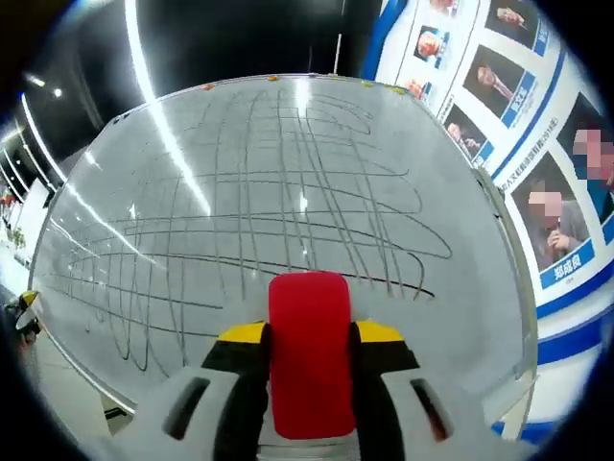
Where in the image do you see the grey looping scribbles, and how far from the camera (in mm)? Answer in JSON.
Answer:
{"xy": [288, 211], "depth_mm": 170}

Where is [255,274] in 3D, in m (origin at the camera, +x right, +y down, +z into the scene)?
(-0.039, 0.030, 0.142)

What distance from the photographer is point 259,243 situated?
0.507 feet

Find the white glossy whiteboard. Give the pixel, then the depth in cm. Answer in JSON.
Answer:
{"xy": [288, 192], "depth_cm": 18.0}

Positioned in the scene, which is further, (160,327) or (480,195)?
(480,195)

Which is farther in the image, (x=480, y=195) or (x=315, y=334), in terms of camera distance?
(x=480, y=195)

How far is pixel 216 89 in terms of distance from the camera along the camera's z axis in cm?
32.4

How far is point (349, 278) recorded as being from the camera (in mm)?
144

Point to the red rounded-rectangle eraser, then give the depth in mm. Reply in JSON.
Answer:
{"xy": [310, 351], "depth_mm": 94}

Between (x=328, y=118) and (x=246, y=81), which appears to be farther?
(x=246, y=81)

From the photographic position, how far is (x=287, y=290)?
0.355 ft

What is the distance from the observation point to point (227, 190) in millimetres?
180

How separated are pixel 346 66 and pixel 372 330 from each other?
6.482 ft

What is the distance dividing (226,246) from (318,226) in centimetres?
7.7

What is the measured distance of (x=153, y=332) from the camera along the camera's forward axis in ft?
0.368

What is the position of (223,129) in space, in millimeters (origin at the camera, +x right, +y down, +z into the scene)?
(-119, -145, 235)

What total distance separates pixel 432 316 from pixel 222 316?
0.525 ft

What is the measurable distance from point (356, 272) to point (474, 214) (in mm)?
177

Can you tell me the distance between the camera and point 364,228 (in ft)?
0.541

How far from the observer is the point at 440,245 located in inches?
6.29
